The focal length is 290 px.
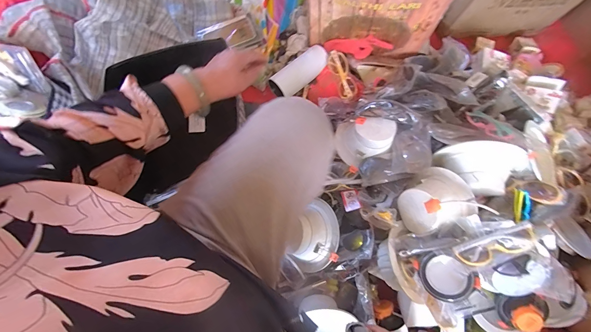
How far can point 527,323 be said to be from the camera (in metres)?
0.602

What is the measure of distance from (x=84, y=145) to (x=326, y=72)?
25.99 inches

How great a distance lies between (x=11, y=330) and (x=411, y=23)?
796 millimetres

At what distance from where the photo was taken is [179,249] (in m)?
0.258

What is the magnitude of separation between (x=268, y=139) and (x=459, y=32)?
906 mm

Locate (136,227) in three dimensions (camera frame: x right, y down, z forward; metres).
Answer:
(-0.138, 0.054, 0.253)

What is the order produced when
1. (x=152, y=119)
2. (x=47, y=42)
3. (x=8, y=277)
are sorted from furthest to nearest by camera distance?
(x=47, y=42)
(x=152, y=119)
(x=8, y=277)

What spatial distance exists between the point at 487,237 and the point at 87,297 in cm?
62.0

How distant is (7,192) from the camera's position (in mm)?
204

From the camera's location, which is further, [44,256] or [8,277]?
[44,256]

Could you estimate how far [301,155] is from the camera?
1.301 ft

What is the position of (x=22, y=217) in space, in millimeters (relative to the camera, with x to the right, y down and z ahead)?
(-194, 37, 208)

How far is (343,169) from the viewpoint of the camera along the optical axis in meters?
0.806

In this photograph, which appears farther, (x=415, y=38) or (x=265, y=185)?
(x=415, y=38)

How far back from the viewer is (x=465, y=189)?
0.601 meters

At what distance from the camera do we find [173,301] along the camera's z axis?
22.4cm

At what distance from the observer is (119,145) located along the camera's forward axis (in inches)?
14.30

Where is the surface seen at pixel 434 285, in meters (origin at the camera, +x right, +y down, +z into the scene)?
(0.268, 0.231, 0.564)

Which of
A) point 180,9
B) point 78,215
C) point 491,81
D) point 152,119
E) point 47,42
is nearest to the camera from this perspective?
point 78,215

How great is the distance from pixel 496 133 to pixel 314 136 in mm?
510

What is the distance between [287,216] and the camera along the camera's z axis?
1.352ft

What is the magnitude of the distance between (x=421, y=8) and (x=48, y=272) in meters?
0.744
